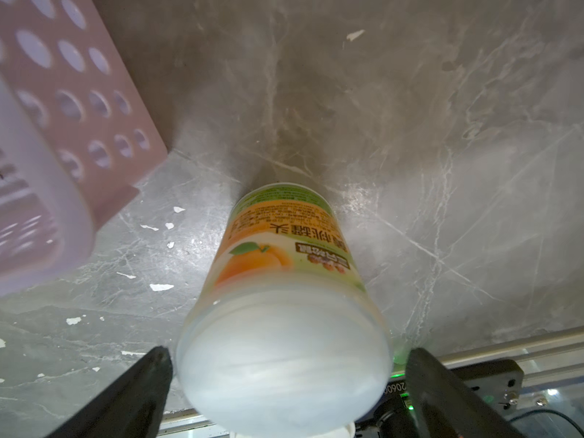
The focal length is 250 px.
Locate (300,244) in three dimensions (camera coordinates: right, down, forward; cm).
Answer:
(0.3, 0.9, 9.2)

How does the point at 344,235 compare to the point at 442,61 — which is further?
the point at 344,235

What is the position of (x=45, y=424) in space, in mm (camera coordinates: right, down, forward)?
(-254, 197, 244)

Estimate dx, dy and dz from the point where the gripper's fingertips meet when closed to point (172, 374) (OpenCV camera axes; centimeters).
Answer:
(-4.6, 0.8, 0.3)

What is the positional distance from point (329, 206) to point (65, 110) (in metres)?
0.128

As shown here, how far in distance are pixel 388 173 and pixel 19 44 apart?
157 mm

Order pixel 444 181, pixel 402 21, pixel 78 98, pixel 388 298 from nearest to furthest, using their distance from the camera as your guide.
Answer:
pixel 78 98
pixel 402 21
pixel 444 181
pixel 388 298

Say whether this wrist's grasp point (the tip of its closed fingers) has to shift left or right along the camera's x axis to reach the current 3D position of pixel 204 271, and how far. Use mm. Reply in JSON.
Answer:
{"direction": "left", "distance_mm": 60}

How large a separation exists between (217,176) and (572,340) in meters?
0.317

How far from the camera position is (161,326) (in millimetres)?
194

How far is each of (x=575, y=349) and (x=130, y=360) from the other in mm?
388

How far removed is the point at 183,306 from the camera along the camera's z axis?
0.187 meters

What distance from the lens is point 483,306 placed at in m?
0.201

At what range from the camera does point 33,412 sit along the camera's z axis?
0.771 ft

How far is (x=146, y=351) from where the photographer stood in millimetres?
206

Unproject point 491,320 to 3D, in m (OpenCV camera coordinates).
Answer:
(0.164, 0.078, 0.209)

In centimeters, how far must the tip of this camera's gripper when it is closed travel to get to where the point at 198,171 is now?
10.5

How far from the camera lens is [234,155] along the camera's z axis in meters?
0.141

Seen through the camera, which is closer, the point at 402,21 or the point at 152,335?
the point at 402,21

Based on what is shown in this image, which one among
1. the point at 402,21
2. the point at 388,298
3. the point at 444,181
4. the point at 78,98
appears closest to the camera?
the point at 78,98

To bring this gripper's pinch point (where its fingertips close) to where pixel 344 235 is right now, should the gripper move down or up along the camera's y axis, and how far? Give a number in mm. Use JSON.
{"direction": "up", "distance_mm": 41}

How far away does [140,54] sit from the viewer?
11.6cm

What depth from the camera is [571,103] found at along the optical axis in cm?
14.0

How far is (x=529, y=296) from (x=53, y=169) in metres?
0.291

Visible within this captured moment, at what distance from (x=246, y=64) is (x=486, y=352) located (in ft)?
0.934

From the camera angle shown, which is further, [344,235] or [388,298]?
[388,298]

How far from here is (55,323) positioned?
0.616 ft
